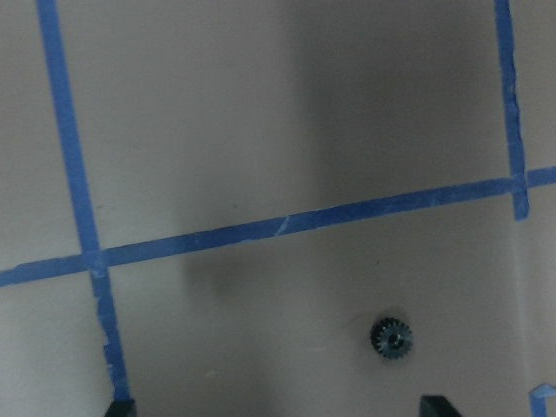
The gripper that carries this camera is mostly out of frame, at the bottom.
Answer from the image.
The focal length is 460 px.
To line up with the small dark bearing gear at (390, 335), the gripper must shift right.
The axial distance from the jaws to the small dark bearing gear at (390, 335) is 0.105 m.
